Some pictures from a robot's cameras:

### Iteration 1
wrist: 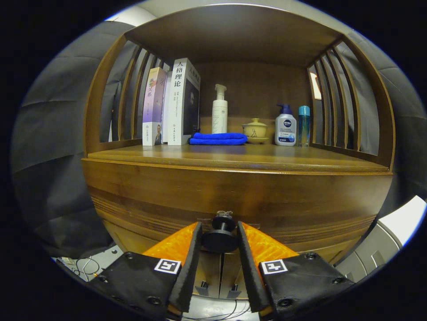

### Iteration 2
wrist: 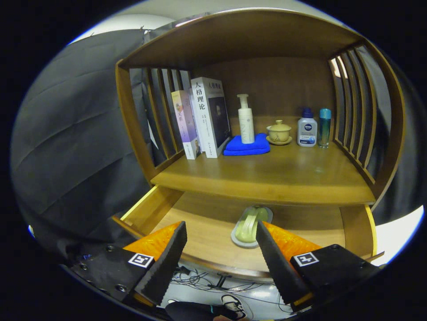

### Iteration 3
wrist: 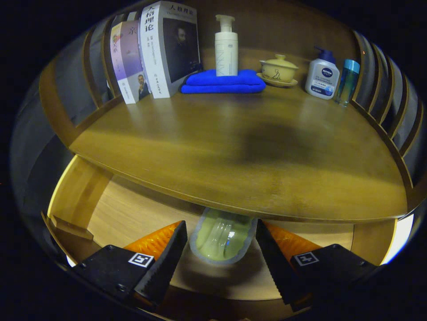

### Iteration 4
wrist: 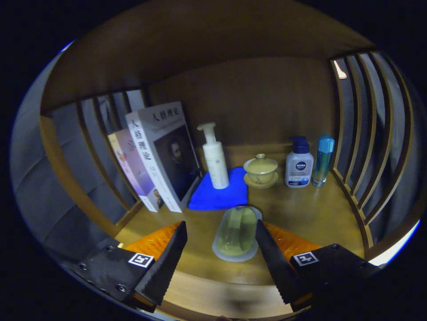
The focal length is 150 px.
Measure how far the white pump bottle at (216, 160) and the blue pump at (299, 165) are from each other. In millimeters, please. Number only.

182

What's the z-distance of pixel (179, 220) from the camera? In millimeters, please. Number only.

291

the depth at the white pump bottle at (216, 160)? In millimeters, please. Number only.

316

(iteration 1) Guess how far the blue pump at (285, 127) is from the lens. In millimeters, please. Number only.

360

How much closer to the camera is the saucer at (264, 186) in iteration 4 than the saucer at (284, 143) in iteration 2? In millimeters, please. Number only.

92

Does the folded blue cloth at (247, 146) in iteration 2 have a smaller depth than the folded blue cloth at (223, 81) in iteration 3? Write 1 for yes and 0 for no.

0

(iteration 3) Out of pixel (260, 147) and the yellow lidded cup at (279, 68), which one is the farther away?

yellow lidded cup at (279, 68)

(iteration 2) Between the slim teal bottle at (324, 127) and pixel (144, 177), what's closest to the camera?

slim teal bottle at (324, 127)

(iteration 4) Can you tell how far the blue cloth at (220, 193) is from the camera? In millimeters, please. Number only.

321

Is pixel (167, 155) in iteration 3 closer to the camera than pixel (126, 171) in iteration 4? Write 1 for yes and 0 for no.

1

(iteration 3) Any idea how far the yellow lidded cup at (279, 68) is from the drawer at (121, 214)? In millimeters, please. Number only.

402

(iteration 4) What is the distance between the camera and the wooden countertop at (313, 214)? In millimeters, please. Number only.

218

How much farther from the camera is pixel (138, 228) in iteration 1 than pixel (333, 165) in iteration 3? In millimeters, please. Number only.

103

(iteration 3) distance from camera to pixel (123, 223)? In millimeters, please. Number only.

191

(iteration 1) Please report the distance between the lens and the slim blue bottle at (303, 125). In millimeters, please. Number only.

351

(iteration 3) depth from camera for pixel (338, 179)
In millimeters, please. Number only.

89

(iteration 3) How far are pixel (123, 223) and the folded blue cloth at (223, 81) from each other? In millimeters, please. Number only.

310

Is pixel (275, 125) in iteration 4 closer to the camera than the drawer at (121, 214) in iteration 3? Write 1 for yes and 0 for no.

0

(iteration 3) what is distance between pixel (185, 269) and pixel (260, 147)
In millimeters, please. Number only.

196

